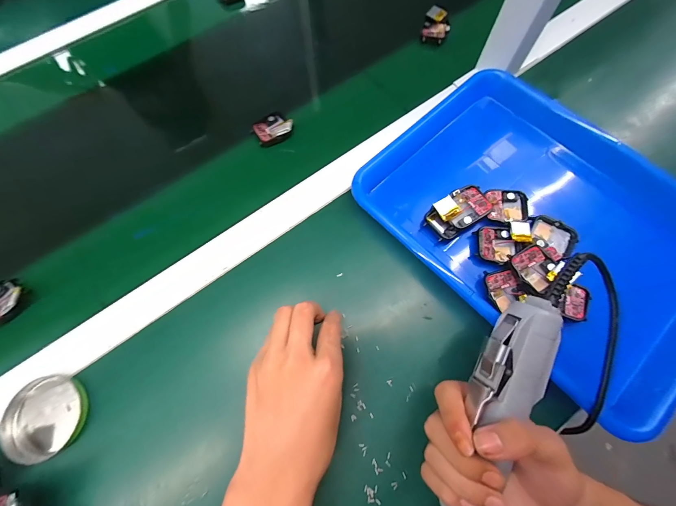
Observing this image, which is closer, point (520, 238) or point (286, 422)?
point (286, 422)

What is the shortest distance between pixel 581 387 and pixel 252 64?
2.624 feet

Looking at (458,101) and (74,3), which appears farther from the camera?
(74,3)

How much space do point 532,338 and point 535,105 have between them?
295 mm

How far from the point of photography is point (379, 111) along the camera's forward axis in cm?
40.4

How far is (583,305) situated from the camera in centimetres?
27.0

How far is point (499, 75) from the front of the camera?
0.347 metres

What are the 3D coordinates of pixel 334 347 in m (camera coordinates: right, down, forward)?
(-0.003, 0.070, 0.218)

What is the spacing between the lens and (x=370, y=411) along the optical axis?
260 millimetres

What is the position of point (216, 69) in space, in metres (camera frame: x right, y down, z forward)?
(-0.280, -0.425, 0.682)

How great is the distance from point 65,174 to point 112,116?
0.517ft

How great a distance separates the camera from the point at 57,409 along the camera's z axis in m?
0.265

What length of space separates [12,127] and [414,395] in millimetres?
817

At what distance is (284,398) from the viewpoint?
0.195 meters

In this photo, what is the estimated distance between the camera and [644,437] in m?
0.228

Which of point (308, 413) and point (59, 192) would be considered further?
point (59, 192)

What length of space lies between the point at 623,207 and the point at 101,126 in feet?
3.000

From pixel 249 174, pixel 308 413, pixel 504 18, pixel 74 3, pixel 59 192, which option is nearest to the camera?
pixel 308 413

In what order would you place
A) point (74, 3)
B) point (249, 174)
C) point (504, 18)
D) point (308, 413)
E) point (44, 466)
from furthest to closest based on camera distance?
point (74, 3), point (249, 174), point (504, 18), point (44, 466), point (308, 413)

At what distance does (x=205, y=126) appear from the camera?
2.458 feet

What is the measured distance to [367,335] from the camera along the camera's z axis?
0.924 ft

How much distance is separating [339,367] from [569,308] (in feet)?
0.737

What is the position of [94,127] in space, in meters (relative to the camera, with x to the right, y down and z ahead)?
(-0.520, -0.269, 0.630)
